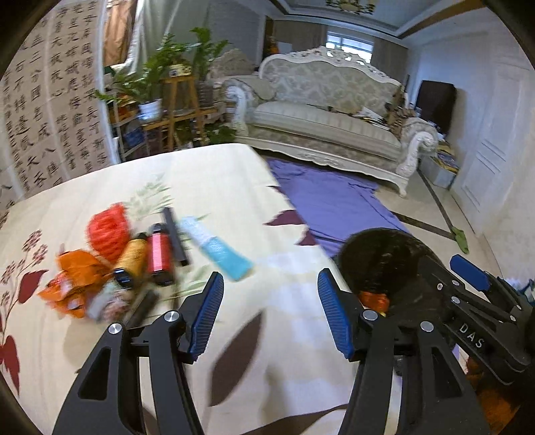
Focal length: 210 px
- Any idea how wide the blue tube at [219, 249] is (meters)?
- roughly 0.023 meters
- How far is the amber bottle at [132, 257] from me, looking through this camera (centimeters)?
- roughly 15.1 centimeters
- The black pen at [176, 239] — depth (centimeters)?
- roughly 20.1 centimeters
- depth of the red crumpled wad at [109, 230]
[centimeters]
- roughly 15.3 centimeters
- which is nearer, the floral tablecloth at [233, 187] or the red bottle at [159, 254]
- the red bottle
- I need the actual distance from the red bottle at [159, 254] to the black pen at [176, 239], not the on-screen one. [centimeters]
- roughly 3.4 centimeters
